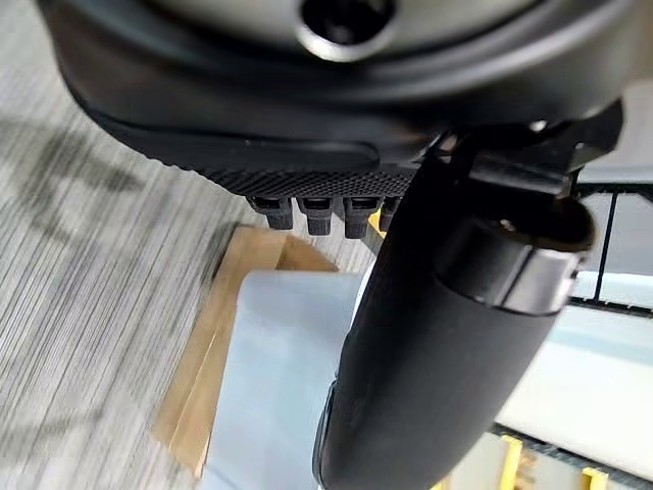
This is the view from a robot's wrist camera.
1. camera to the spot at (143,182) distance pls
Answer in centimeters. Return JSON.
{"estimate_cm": 56.8}
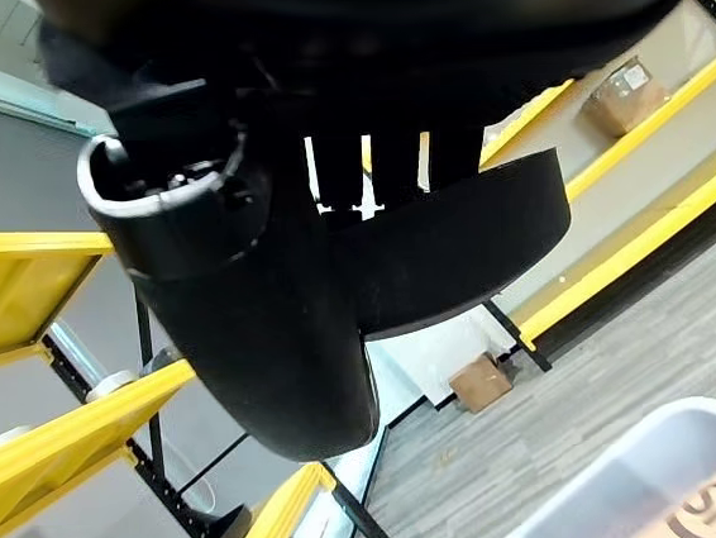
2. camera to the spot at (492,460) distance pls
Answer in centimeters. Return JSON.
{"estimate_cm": 120.3}
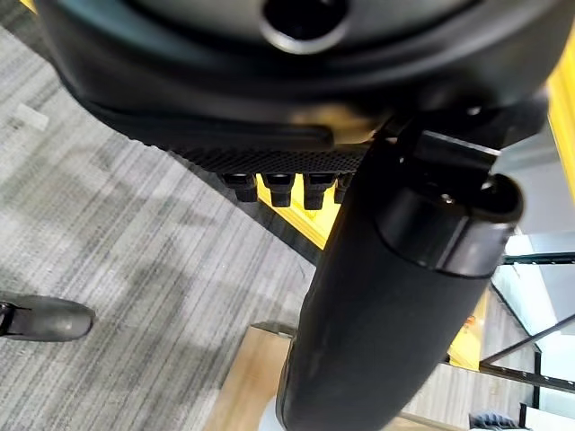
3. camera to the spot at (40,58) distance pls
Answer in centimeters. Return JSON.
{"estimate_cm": 45.2}
